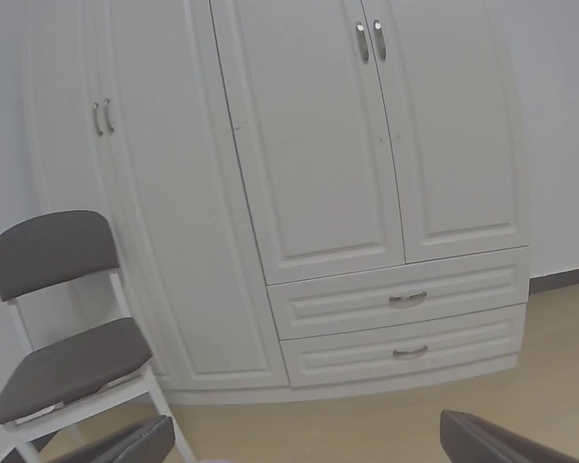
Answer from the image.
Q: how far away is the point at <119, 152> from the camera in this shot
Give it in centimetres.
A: Maybe 81.4 centimetres.
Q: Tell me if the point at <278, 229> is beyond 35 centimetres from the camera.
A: Yes
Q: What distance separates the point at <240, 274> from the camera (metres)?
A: That's 0.829 metres.
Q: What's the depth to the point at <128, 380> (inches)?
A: 20.6 inches.
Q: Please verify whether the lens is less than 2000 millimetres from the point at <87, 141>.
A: Yes
